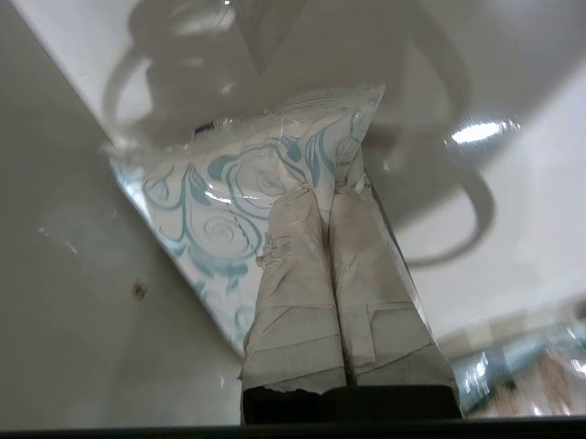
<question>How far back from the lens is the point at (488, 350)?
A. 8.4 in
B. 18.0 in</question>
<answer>A</answer>
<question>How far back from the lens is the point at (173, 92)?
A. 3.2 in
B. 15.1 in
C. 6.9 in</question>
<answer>C</answer>
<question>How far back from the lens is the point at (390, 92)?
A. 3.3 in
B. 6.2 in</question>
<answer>B</answer>
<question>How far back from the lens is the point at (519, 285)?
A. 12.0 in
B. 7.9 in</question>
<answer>B</answer>
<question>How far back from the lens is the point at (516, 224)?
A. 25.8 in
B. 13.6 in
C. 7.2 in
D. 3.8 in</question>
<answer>C</answer>
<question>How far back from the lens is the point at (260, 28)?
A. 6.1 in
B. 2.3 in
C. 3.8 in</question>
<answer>A</answer>
